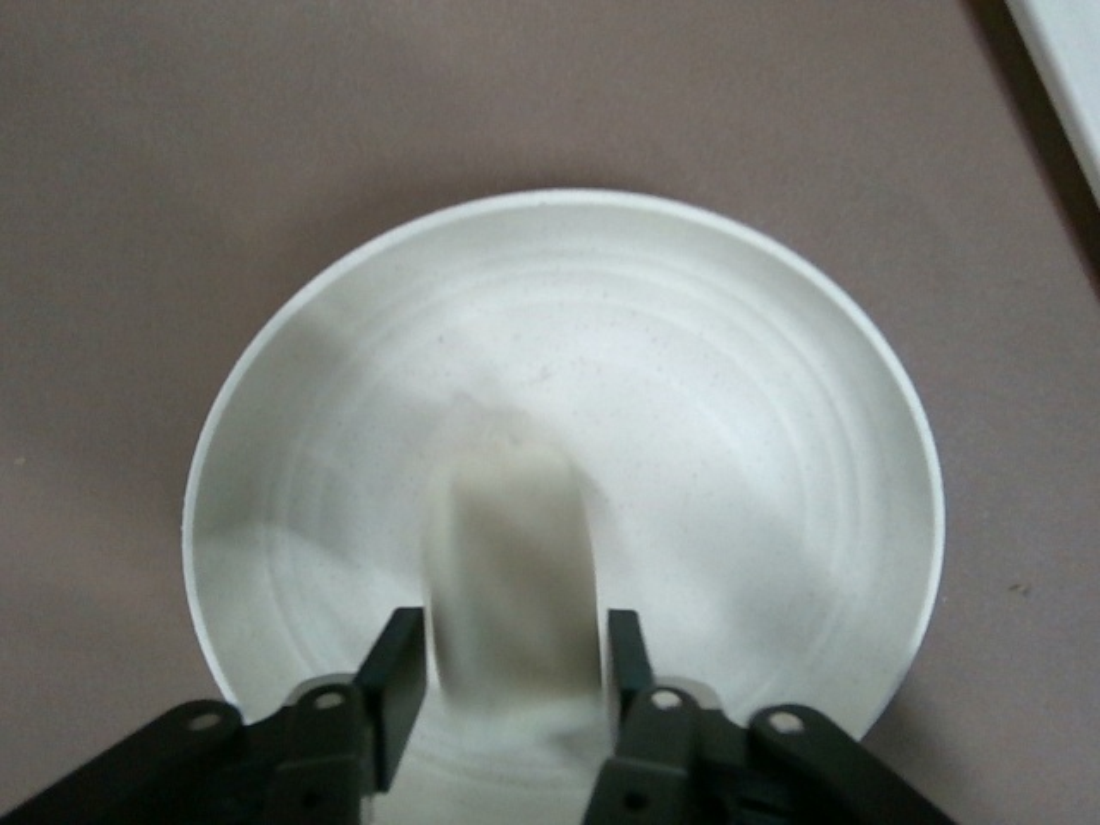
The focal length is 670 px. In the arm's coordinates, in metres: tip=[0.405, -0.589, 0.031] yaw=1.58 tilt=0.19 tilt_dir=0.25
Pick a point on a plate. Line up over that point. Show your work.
Plate: at (739, 420)
Going straight down, the gripper lands at: (513, 671)
Error right in the picture ≈ 0.063 m
Error up in the picture ≈ 0.054 m
Picture right, in the arm's axes = (cos(yaw), sin(yaw)) = (cos(1.58), sin(1.58)) = (-0.009, 1.000)
Picture up, in the arm's axes = (-sin(yaw), cos(yaw)) = (-1.000, -0.009)
Move = error right · picture right + error up · picture up = 0.063 · (-0.009, 1.000) + 0.054 · (-1.000, -0.009) = (-0.055, 0.063) m
New position = tip + move = (0.405, -0.589) + (-0.055, 0.063) = (0.350, -0.526) m
Length of the move = √((-0.055)² + 0.063²) = 0.084 m
Lined up to begin with (within 0.02 m)? 0.084 ≥ 0.02, so no
